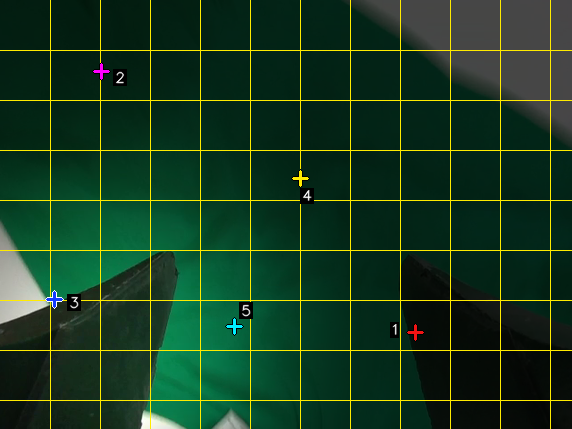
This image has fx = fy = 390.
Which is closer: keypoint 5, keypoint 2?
keypoint 2
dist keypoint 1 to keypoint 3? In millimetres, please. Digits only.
197
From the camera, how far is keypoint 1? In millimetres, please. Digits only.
130
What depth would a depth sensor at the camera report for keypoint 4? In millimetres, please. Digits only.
264
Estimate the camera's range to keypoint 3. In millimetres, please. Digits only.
218
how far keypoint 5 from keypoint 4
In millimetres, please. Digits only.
110
